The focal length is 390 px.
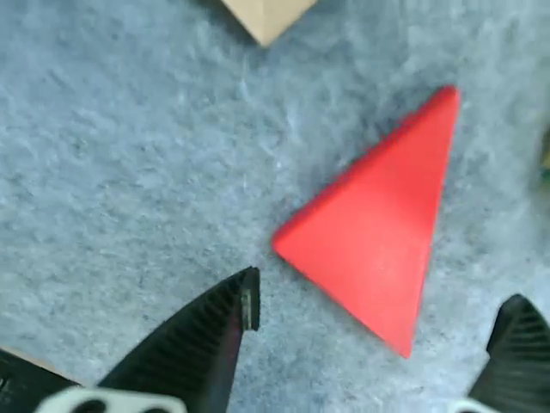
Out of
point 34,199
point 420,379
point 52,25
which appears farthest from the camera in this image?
point 420,379

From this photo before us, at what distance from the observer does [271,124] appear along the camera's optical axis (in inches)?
4.28

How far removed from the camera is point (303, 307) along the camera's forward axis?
0.460 ft

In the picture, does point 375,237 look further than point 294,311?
No

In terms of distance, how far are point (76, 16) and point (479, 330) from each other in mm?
161

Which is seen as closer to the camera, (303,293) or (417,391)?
(303,293)

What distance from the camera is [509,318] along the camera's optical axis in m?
0.10

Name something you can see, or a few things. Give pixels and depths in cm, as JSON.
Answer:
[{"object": "red triangle", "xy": [379, 232], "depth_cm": 11.6}]

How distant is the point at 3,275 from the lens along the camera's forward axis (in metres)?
0.14

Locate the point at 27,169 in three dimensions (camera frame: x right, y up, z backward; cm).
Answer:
(-7.7, 1.1, -11.7)

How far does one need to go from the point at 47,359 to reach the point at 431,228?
0.16 m

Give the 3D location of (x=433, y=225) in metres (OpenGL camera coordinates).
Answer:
(0.044, -0.006, -0.115)

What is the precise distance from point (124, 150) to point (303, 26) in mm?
61

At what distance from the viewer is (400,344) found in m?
0.14

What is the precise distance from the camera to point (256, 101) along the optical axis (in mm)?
106

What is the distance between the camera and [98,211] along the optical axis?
12.3 cm

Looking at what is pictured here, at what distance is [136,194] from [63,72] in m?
0.04

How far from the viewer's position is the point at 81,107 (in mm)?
108
